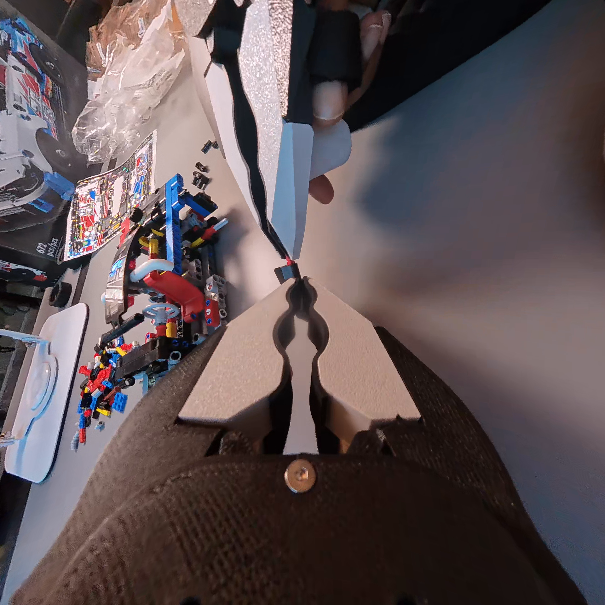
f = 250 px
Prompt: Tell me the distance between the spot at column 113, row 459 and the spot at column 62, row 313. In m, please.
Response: 0.483 metres

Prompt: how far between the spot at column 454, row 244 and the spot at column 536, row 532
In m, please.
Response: 0.127 metres

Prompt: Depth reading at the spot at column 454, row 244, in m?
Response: 0.141 metres

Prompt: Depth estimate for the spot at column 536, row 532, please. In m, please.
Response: 0.046 metres

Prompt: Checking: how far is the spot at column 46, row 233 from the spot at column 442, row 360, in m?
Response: 0.606 metres

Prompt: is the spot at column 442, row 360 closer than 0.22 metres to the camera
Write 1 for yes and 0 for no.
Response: 1

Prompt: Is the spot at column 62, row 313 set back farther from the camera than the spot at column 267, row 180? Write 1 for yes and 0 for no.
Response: 1

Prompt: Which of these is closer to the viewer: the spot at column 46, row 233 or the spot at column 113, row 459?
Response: the spot at column 113, row 459

